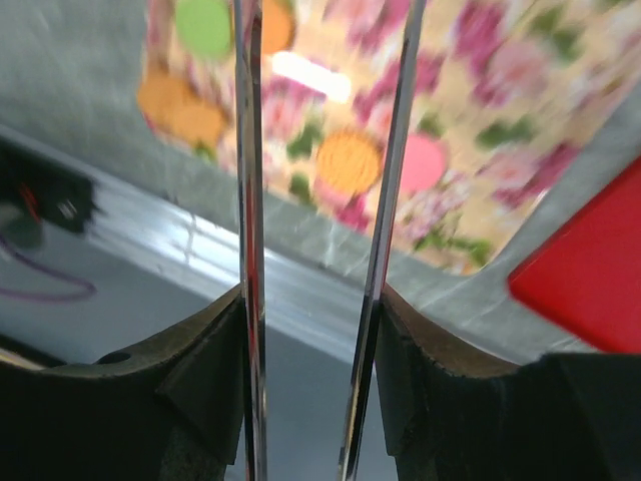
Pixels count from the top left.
From the hand's current position, the golden embossed cookie at (348, 157) is to the right.
The along-axis distance from the fingertips to the golden embossed cookie at (348, 157) works out to 6 in.
